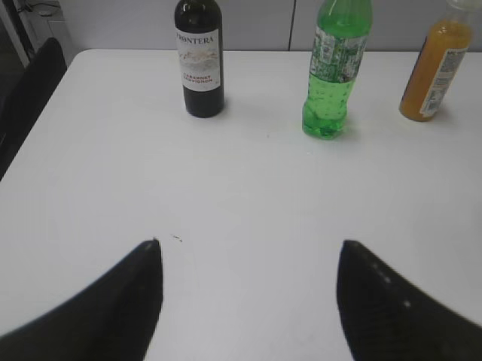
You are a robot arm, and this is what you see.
Operator: What advance is still needed to bring the fingertips level with the green bottle seen at (343, 26)? Give it in inches.
Robot: around 13.0 inches
Operator: How far is the green bottle seen at (343, 26) displaced sideways from the gripper fingers? Give it in inches.
Robot: 4.1 inches to the right
